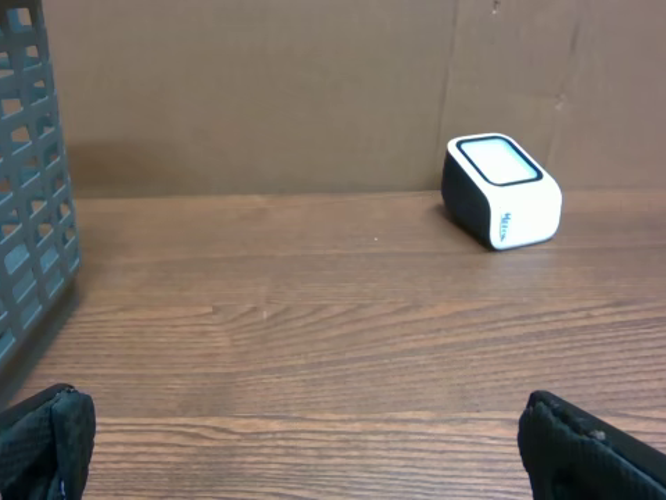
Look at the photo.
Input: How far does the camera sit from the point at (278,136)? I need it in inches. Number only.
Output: 23.6
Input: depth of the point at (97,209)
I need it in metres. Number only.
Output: 0.585
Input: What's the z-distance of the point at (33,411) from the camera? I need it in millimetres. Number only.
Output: 75
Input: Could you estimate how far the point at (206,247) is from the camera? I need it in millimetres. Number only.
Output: 495
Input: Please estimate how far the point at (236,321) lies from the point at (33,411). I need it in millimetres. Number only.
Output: 312
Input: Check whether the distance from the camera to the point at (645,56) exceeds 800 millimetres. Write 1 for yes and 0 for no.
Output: 0
